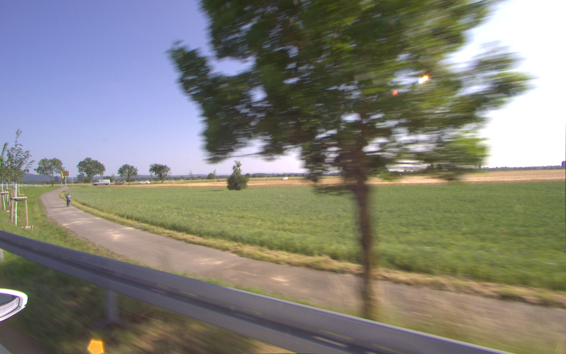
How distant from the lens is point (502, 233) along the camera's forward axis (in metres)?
13.7

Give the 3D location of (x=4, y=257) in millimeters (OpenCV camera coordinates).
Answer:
(-5283, 1359, 5492)

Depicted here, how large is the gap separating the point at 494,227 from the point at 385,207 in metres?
9.61

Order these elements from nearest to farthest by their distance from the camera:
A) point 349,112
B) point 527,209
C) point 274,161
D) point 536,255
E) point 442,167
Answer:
point 349,112 → point 442,167 → point 274,161 → point 536,255 → point 527,209

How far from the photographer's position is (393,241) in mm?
12917

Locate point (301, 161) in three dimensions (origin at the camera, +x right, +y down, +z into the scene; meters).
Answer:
(0.42, -0.46, 6.63)

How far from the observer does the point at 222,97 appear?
3697mm

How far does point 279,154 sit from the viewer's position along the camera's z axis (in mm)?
4766

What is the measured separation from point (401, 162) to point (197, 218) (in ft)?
57.6

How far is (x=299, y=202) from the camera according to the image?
104 ft

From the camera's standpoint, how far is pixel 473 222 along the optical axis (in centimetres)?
1621

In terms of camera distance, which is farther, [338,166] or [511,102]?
[338,166]

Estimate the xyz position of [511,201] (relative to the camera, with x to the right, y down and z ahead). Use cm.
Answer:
(2167, 170, 2744)

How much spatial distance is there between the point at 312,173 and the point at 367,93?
259 centimetres

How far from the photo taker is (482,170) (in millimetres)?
4277

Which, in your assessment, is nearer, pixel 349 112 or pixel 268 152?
pixel 349 112

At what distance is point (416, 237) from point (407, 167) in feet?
33.5

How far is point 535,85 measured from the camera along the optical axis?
3.18 metres

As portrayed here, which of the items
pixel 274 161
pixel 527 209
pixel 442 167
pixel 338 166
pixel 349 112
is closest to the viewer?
pixel 349 112

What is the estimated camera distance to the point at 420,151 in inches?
174

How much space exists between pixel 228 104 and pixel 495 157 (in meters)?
4.04

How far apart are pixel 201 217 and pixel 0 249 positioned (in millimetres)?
16541

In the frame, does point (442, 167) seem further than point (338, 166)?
No
